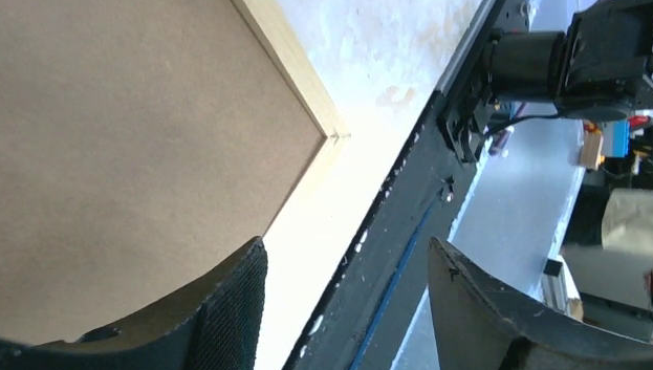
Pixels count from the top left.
Prompt: How far is the spot at x=89, y=241 from where the picture was taken? Use inches. Return JSON.
Response: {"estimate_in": 6.6}

Prompt: At what distance from the camera does the spot at x=29, y=264 appear? Use inches. Return JSON.
Response: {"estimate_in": 6.1}

Prompt: Let me know the depth of the spot at x=575, y=333. Use inches. Return JSON.
Response: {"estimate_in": 2.8}

Prompt: Give the 3D distance separating the spot at x=365, y=227 and the spot at x=29, y=264. Use inches. Return JSON.
Response: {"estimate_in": 8.1}

Prompt: How far is it from the spot at x=199, y=204 over to the spot at x=198, y=335? Use inches. Return JSON.
Response: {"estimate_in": 5.1}

Prompt: which is nearer, the spot at x=411, y=13 or the spot at x=199, y=204
Return JSON.
Response: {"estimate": "spot at x=199, y=204"}

Prompt: Is it the spot at x=365, y=227 or the spot at x=198, y=335 that's closer to the camera? Return JSON.
Response: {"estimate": "spot at x=198, y=335"}

